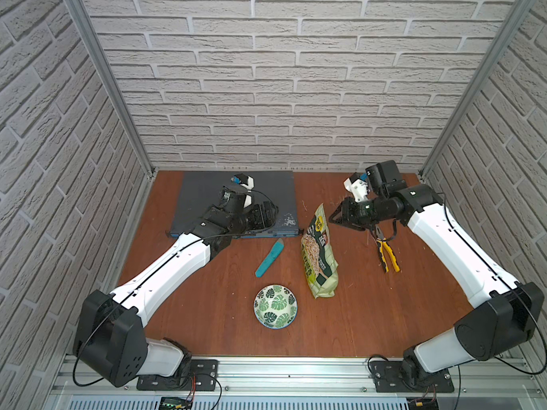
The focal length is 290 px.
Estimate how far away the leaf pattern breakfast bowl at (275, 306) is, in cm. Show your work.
Endpoints: (253, 306), (297, 306)
Physical span ≈ 12.8 cm
Span in the image = 297 - 253 = 44 px
Depth = focal length * physical span / span in the image = 290 * 12.8 / 44 = 84.4 cm
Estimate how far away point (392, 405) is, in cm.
72.0
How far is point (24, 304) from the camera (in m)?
0.643
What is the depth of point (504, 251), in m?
0.839
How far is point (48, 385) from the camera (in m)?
0.727
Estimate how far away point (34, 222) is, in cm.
66.8
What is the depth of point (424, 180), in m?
1.266
